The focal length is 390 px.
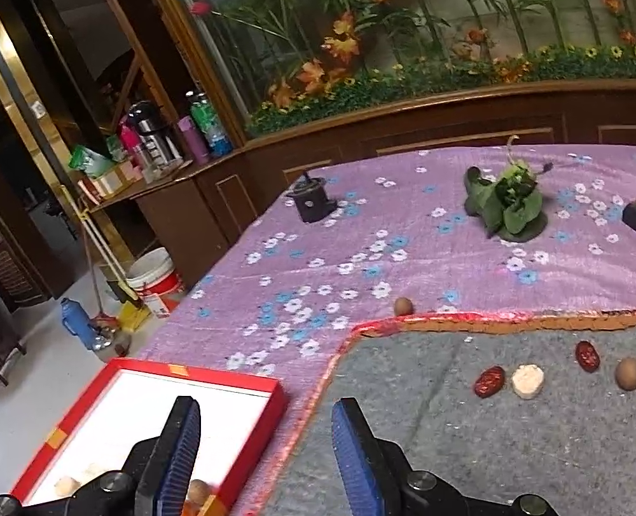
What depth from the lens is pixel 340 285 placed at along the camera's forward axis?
0.497m

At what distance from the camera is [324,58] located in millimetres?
1345

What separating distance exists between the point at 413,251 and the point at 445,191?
0.583 feet

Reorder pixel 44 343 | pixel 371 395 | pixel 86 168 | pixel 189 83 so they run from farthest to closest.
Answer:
pixel 44 343 → pixel 86 168 → pixel 189 83 → pixel 371 395

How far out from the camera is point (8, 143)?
3.632 meters

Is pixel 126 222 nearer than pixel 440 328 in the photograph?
No

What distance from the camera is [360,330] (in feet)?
1.313

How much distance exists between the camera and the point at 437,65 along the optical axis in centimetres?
126.2

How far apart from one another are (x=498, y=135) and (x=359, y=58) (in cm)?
56.5

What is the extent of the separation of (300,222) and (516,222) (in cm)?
37.8

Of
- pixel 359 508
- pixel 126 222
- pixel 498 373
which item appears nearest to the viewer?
pixel 359 508

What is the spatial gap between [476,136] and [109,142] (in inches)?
76.08

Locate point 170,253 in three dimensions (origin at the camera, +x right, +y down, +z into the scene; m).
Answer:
(-0.758, -0.032, 1.932)

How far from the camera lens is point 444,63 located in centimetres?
124.9

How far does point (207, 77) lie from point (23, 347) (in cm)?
271.0

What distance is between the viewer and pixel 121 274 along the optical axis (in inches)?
86.30

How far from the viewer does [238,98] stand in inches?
61.67

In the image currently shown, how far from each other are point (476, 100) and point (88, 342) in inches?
93.78

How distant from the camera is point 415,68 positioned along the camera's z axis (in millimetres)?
1296

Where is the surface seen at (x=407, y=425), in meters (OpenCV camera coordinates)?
(0.074, 0.129, 0.284)

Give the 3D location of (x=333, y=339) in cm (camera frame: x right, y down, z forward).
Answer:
(1.8, 8.7, 41.6)

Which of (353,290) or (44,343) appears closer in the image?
(353,290)

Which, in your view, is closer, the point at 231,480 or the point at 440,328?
the point at 231,480
